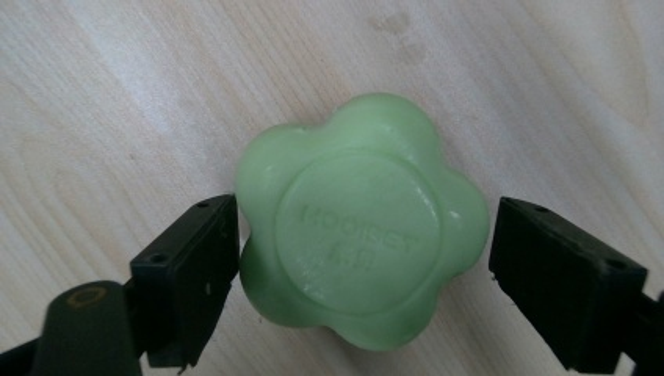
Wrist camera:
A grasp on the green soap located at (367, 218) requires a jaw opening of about 57 mm.
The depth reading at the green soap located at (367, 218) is 77 mm.
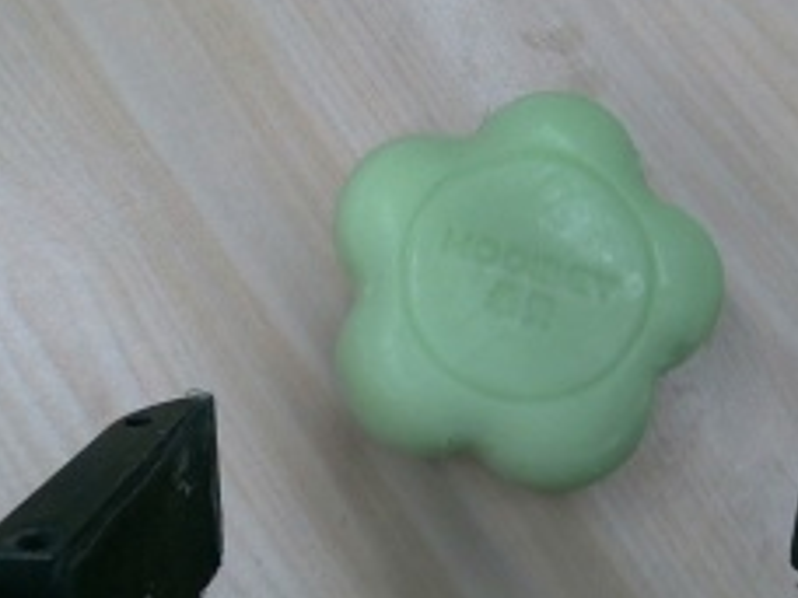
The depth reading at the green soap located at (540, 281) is 116 mm.
